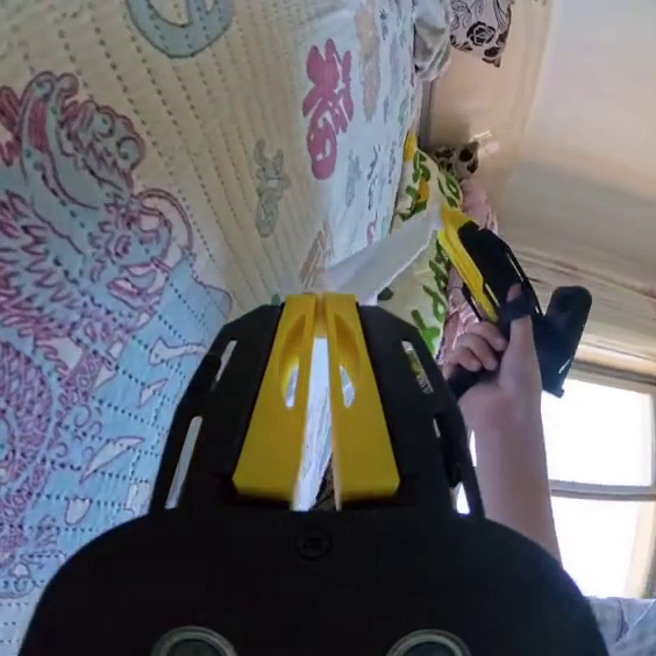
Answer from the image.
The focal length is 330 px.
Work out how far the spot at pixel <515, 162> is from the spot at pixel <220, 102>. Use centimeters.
206.7

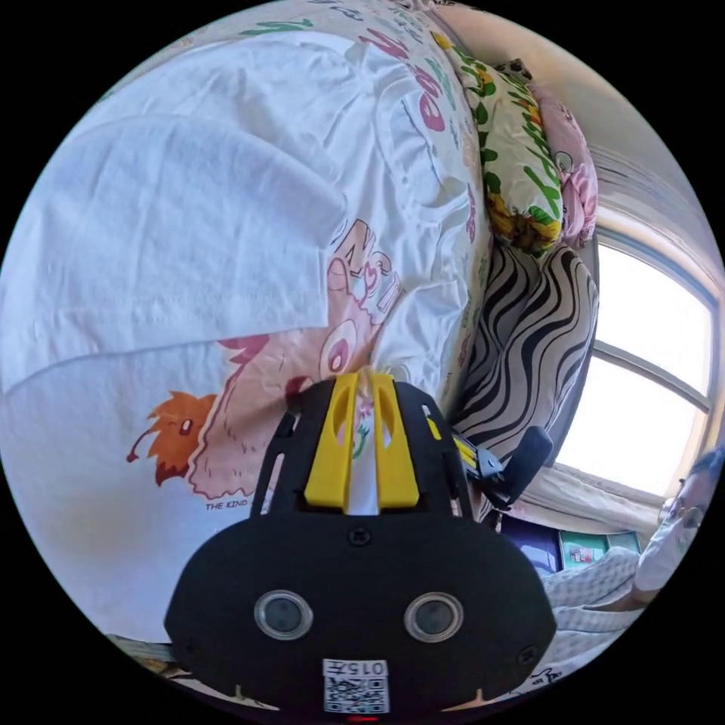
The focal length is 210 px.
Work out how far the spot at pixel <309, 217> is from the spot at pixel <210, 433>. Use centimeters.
12.9

